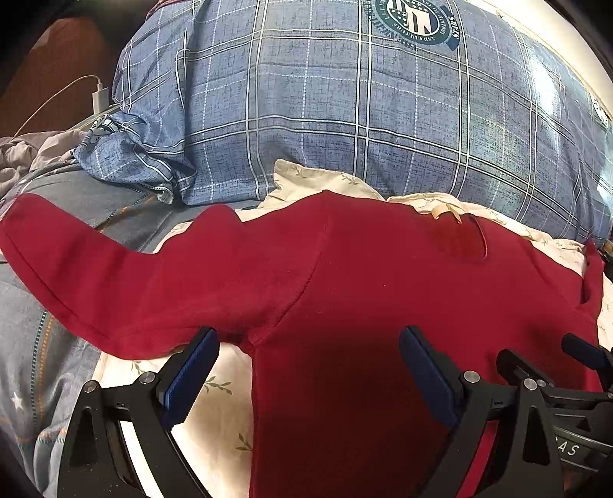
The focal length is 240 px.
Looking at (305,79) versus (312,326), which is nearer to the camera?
(312,326)

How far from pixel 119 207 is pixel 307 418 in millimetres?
330

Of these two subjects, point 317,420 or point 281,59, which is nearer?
point 317,420

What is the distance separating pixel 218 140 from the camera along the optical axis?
0.313 m

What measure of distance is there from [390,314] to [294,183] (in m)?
0.242

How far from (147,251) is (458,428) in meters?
0.340

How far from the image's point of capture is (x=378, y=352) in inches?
5.28

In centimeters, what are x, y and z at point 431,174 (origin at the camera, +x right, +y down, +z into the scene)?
(18.6, -13.0, 30.8)

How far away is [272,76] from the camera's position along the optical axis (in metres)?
0.268

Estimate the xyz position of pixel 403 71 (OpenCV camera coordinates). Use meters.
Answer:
(0.139, -0.279, 0.245)

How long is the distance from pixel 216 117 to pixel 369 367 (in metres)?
0.376

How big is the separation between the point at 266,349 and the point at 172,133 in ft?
1.148

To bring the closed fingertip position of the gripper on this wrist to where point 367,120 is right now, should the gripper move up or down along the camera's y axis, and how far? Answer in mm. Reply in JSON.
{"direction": "up", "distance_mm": 230}

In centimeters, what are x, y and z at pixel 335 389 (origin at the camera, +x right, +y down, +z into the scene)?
(1.5, 7.2, 12.0)

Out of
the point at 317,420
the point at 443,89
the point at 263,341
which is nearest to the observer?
the point at 317,420

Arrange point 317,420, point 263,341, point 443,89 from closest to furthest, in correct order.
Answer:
point 317,420 < point 263,341 < point 443,89

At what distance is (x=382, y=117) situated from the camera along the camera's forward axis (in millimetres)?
279

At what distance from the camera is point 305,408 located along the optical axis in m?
0.112

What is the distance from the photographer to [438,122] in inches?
10.58

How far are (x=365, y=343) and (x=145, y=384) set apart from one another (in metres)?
0.122

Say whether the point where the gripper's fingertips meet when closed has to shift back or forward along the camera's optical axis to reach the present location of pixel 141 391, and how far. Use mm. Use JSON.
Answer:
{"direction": "back", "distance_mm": 74}

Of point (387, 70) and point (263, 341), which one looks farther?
point (387, 70)

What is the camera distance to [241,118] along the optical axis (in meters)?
0.296

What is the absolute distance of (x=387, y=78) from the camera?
0.254 m

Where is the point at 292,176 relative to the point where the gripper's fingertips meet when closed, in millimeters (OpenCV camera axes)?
(-22, -156, 196)

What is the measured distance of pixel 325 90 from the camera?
0.896 feet

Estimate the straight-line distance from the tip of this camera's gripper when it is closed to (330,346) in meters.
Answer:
0.024
